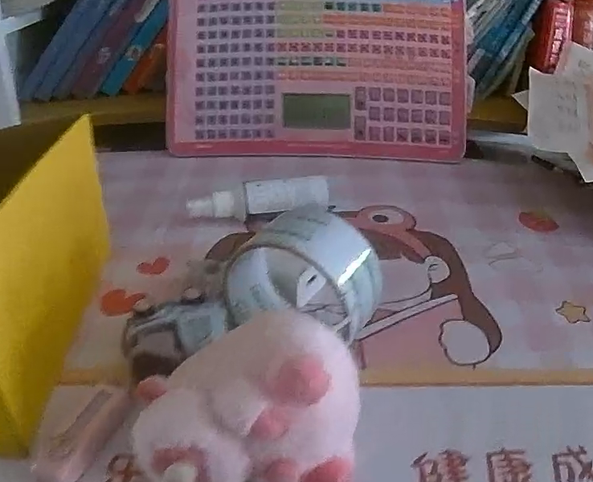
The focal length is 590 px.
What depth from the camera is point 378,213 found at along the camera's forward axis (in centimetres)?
52.2

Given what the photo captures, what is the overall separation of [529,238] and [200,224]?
0.921 ft

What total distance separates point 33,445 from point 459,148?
0.505 m

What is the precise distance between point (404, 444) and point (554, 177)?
424mm

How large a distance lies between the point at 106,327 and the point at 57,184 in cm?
10.2

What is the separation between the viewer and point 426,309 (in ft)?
1.318

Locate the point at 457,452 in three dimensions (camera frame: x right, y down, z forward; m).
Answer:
(0.085, 0.108, 0.292)

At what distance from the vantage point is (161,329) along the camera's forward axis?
0.325m

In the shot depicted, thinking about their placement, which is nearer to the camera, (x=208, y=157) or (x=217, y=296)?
(x=217, y=296)

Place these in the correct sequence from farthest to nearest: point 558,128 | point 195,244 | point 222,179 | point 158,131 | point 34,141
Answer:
1. point 158,131
2. point 222,179
3. point 558,128
4. point 195,244
5. point 34,141

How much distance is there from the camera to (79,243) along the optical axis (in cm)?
39.5

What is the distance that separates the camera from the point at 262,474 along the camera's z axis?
25.3 cm

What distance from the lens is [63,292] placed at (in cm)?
36.3

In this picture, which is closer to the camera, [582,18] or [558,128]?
[558,128]

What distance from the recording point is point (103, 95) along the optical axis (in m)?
0.728

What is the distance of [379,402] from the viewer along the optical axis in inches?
12.79

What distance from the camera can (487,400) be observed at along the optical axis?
0.325 m

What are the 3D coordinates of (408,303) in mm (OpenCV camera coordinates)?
(77, 42, 407)

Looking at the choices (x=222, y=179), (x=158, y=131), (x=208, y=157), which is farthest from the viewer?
(x=158, y=131)

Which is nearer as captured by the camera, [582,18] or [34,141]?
[34,141]

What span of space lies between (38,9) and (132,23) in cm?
11.6

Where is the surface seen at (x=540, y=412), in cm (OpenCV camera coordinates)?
(14.2, 9.4, 31.6)

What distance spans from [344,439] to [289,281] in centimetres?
10.2
